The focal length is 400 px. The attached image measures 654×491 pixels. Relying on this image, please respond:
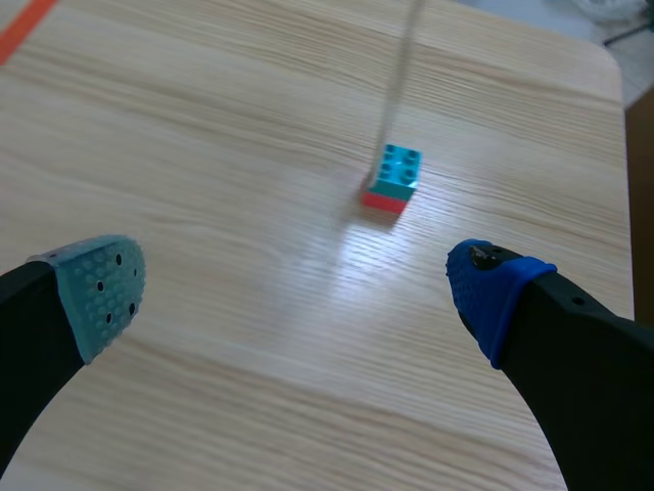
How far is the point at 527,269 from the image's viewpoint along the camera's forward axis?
8.8 cm

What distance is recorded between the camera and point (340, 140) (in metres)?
0.339

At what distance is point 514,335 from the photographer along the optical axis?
0.302ft

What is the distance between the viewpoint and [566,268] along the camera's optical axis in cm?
31.7

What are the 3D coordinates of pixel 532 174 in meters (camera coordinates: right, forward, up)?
(0.175, 0.348, 0.060)

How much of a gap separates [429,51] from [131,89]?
277 mm

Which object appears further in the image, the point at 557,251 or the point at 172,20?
the point at 172,20

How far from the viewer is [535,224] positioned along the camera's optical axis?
329mm

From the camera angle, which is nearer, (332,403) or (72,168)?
(332,403)

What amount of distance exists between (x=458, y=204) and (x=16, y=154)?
1.135 ft

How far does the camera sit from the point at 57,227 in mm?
282

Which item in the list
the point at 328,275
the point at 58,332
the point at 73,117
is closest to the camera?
the point at 58,332

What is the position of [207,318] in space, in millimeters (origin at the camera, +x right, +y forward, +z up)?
(-85, 270, -51)

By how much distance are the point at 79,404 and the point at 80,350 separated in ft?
0.637

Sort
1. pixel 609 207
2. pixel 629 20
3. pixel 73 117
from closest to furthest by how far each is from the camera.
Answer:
pixel 73 117 → pixel 609 207 → pixel 629 20

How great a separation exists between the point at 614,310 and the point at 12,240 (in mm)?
447

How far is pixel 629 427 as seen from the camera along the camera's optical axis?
62mm

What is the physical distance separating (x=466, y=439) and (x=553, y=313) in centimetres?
21.8

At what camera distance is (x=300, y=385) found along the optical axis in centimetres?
26.1

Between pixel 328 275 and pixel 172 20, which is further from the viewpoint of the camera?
pixel 172 20

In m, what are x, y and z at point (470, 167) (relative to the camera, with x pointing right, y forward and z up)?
(0.118, 0.344, 0.065)

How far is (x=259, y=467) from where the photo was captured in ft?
0.787

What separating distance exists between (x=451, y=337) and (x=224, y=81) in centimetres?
28.2
